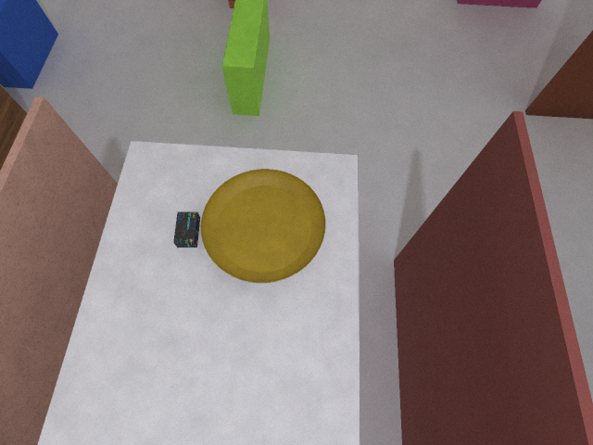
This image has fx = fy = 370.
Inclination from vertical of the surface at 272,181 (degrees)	64
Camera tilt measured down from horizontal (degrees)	66
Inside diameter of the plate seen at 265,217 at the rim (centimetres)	27
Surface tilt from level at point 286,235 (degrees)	0
